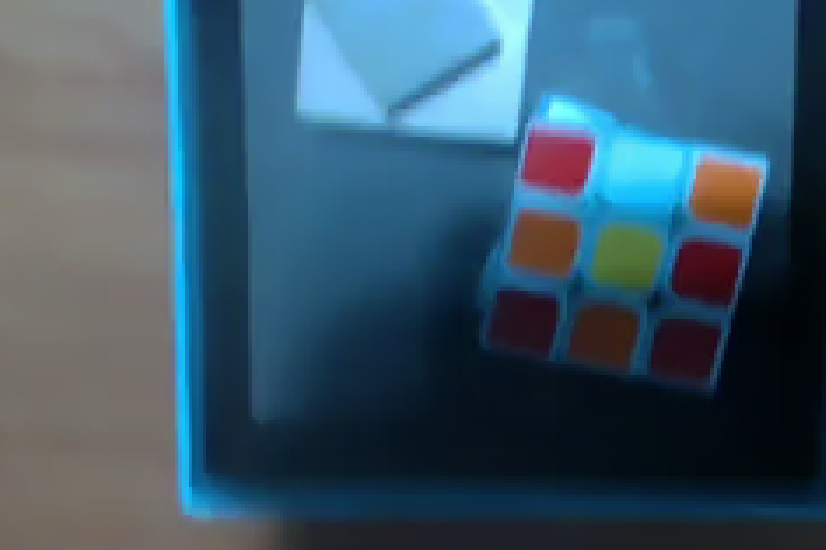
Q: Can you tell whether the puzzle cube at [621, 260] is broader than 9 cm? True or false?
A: false
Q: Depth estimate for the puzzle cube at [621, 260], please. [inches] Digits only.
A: 13.8
